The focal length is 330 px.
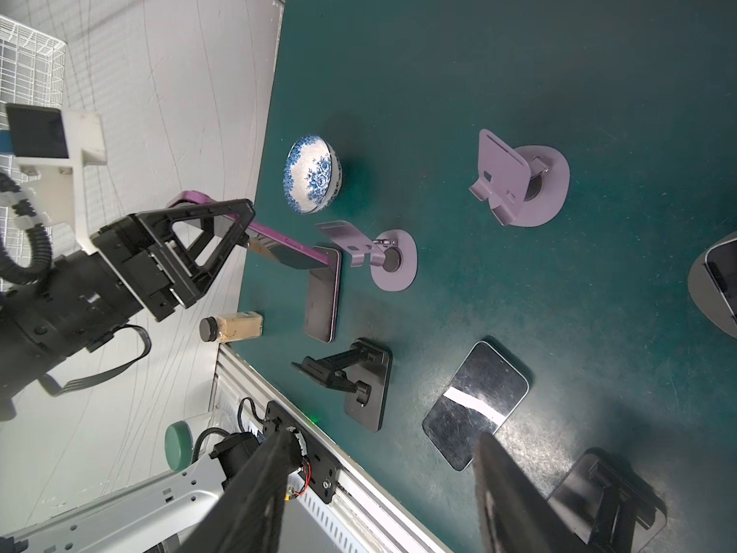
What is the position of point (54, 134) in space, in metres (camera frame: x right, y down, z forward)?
(-0.195, -0.082, 0.203)

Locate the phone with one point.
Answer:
[280,243]

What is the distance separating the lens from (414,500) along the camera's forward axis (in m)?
0.45

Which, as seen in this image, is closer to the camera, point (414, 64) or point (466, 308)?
point (466, 308)

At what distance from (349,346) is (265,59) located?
0.57 meters

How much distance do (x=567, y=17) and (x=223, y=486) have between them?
26.35 inches

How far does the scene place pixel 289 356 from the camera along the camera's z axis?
62.4 centimetres

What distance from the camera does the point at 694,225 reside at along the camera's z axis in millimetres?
276

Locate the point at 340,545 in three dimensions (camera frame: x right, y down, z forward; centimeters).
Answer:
(-4.4, 39.6, 52.6)

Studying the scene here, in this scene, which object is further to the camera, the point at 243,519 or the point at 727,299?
the point at 727,299

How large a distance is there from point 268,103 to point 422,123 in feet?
1.33

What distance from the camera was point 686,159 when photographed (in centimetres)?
27.9

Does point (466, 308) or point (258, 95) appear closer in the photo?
point (466, 308)

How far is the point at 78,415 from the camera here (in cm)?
60.7

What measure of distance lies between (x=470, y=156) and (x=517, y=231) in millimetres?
108

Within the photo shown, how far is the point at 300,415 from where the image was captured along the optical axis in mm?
596

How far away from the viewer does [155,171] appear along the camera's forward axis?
1.924 ft

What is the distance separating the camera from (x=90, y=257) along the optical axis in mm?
217
